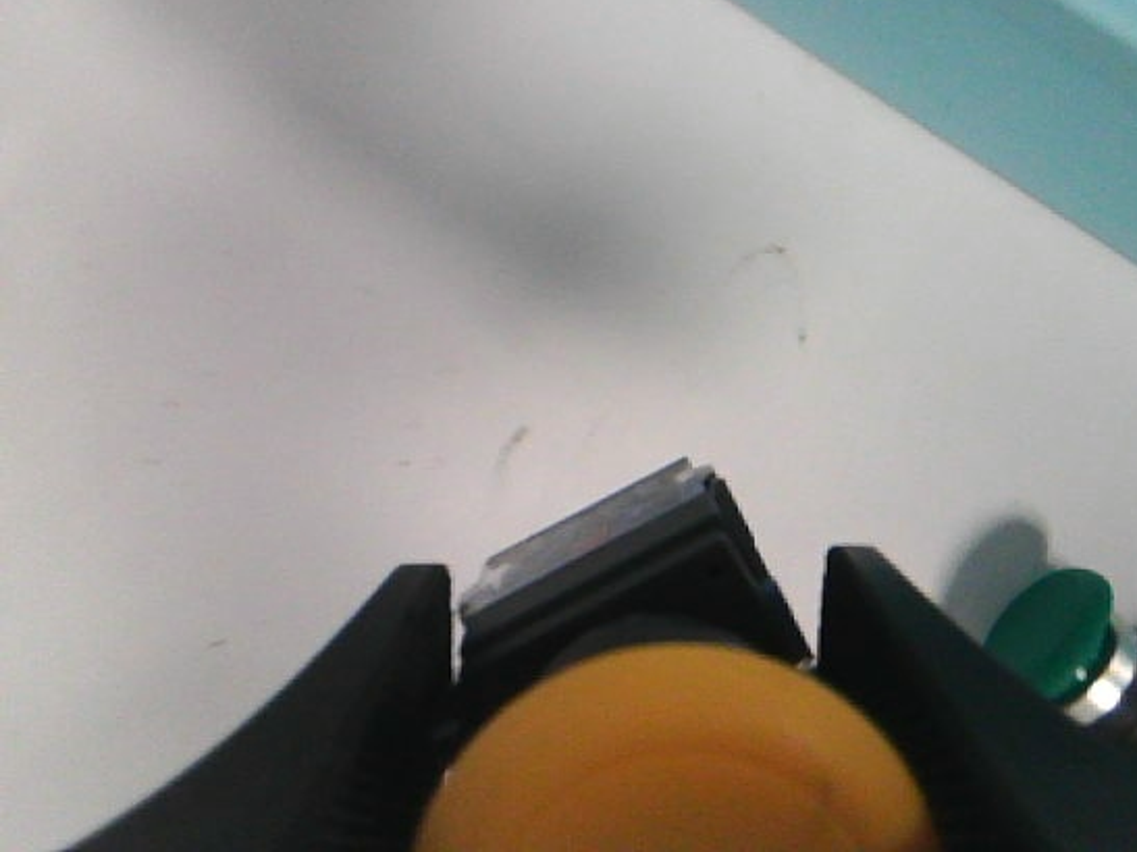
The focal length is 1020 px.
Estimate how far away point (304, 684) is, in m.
0.08
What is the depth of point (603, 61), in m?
0.26
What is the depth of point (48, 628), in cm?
25.2
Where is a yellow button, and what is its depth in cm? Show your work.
Position in the image: (653, 747)
Edge pixels: (468, 748), (890, 748)
Apparent size = 890 - 468 = 422 px
Physical size ≈ 3.0 cm
Distance = focal length × physical size / apparent size = 1020 × 3.0 / 422 = 7.3 cm
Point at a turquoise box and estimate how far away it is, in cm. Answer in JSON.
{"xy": [1106, 21], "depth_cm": 15.9}
